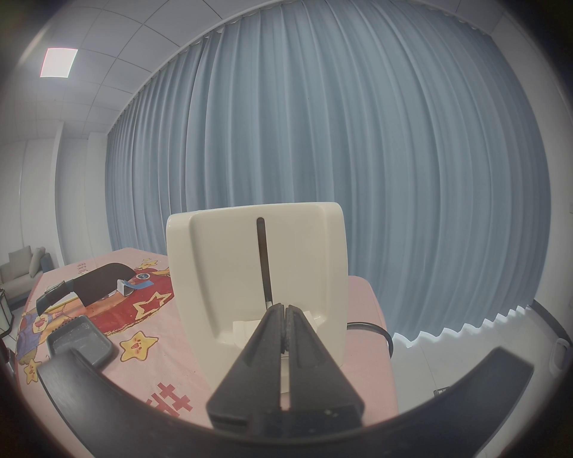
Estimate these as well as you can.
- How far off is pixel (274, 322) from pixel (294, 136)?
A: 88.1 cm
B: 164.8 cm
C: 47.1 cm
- A
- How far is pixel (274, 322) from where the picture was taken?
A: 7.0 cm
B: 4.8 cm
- A
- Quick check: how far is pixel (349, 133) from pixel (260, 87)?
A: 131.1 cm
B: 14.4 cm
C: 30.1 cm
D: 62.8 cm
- D
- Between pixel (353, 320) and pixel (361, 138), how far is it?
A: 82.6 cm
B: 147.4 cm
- A
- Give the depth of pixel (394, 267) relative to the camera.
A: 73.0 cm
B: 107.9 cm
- A
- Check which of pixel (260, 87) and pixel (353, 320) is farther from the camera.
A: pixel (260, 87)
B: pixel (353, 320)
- A
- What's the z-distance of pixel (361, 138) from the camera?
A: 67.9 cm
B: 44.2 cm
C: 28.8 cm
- A
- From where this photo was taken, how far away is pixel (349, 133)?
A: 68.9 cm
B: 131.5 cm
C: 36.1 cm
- A
